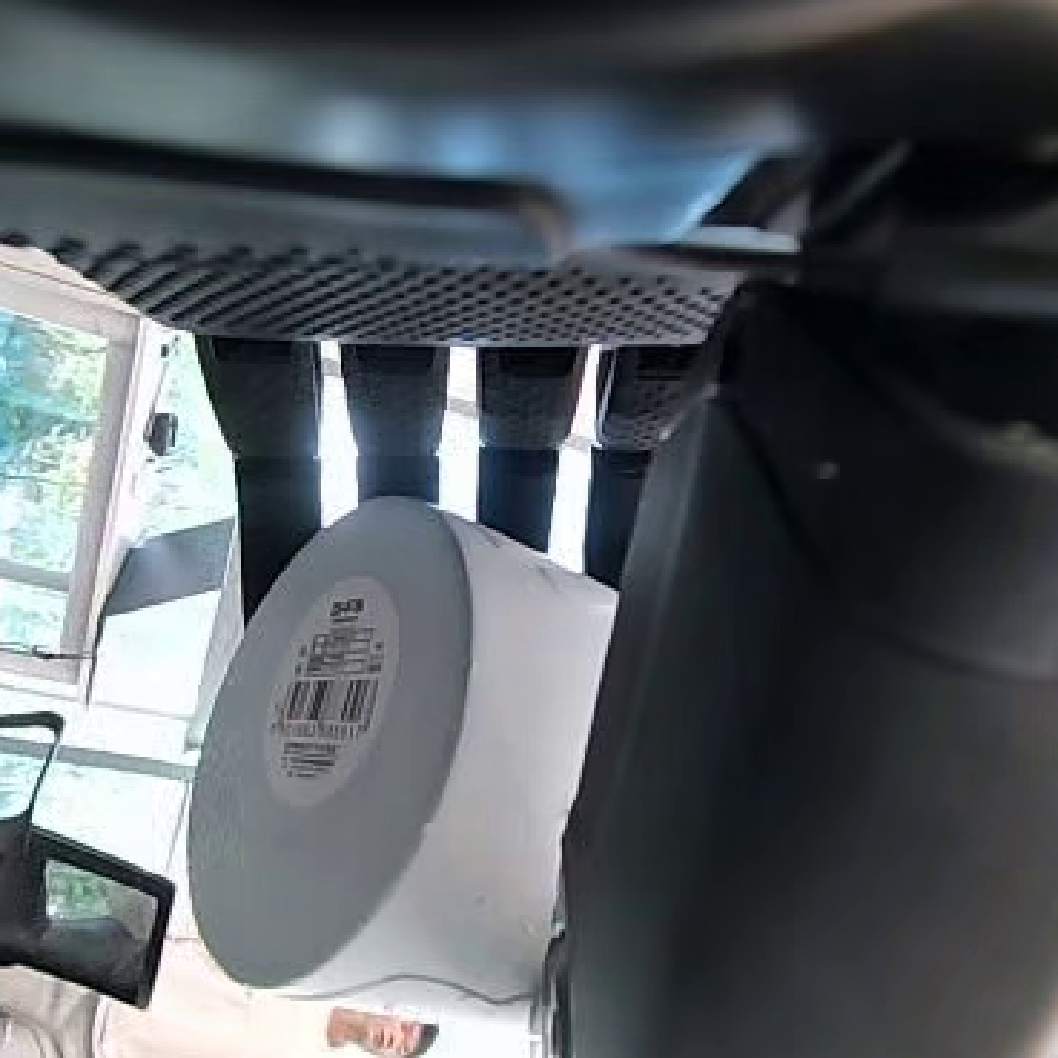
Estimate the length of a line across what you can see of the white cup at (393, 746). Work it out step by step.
True span ≈ 5.8 cm
Edges: (343, 996), (441, 513)
Apparent span = √((441 - 343)² + (996 - 513)²) = 493 px
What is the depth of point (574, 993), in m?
0.069
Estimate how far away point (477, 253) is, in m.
0.061
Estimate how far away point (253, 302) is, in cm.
9.0
